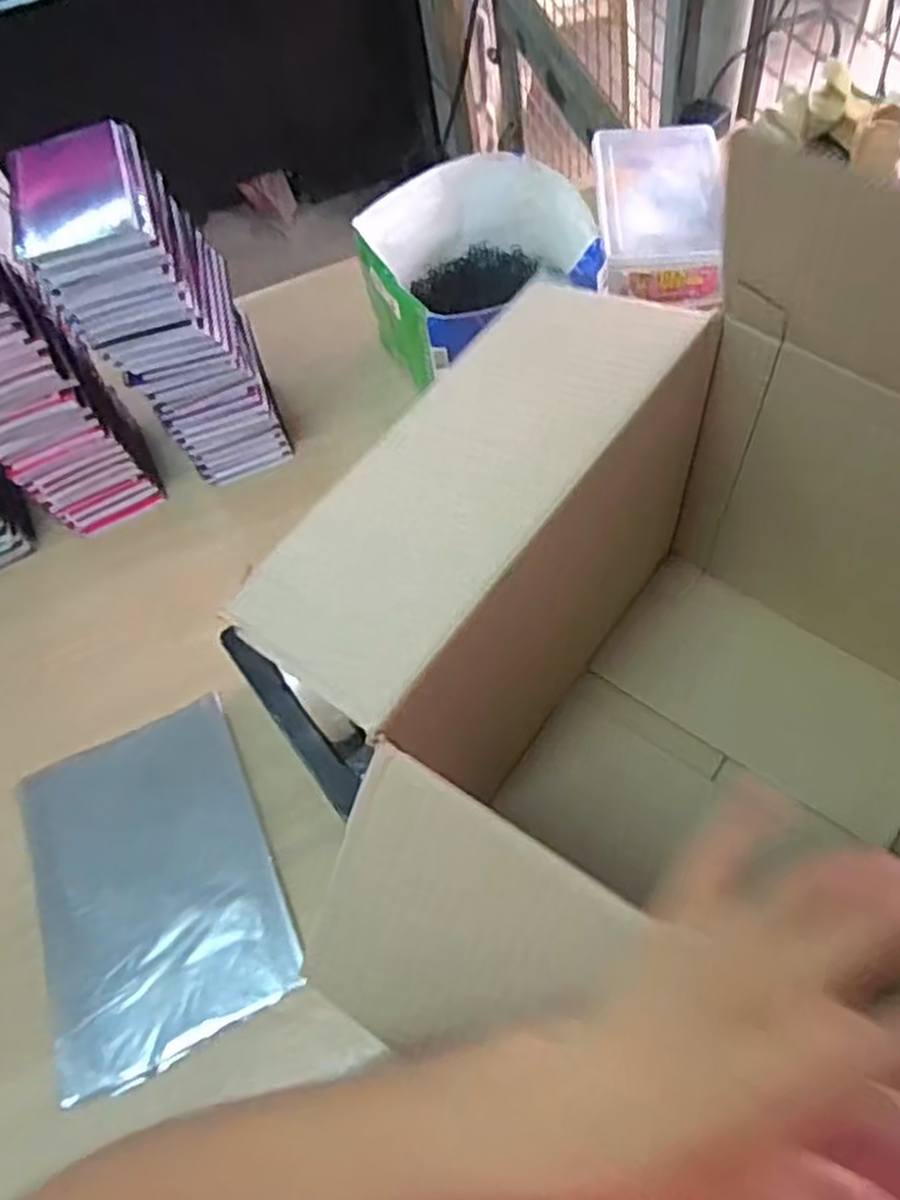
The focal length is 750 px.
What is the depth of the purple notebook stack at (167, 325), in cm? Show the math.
Edge pixels: (39, 144), (272, 468)
Actual size ≈ 36.7 cm
Size in the image = √((272 − 39)² + (468 − 144)²) = 399 px
Distance = focal length × actual size / size in the image = 750 × 36.7 / 399 = 69.0 cm
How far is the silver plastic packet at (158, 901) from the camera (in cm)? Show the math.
Edge pixels: (91, 747), (190, 1052)
Actual size ≈ 26.0 cm
Size in the image = √((190 − 91)² + (1052 − 747)²) = 321 px
Distance = focal length × actual size / size in the image = 750 × 26.0 / 321 = 60.7 cm
